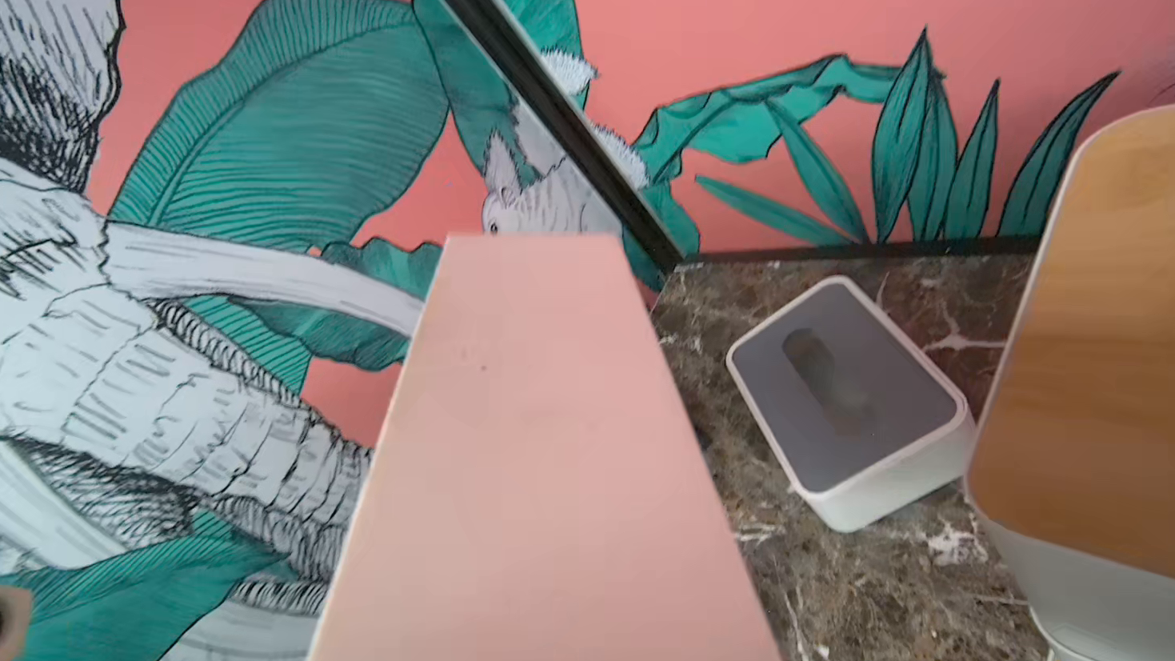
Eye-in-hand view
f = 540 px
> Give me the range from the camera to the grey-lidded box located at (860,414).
around 40.3 centimetres
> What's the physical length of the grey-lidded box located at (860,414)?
around 18.6 centimetres
